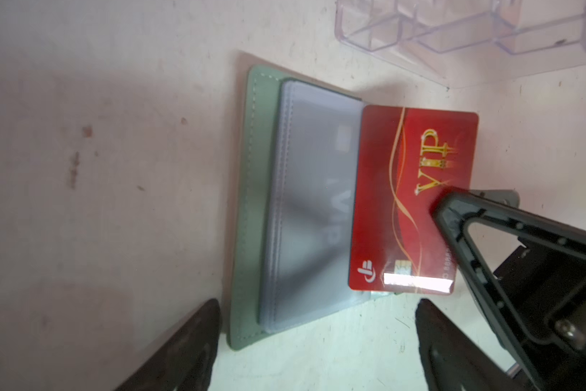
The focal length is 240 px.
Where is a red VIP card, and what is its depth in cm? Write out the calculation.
Pixel: (417, 144)
Endpoints: (405, 291), (420, 109)
Size in the image = √((420 − 405)² + (291 − 109)²) = 183 px
Actual size ≈ 8.7 cm
Depth = focal length × actual size / size in the image = 240 × 8.7 / 183 = 11.4 cm
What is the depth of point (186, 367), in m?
0.071
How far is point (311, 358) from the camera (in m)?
0.127
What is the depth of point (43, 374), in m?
0.073
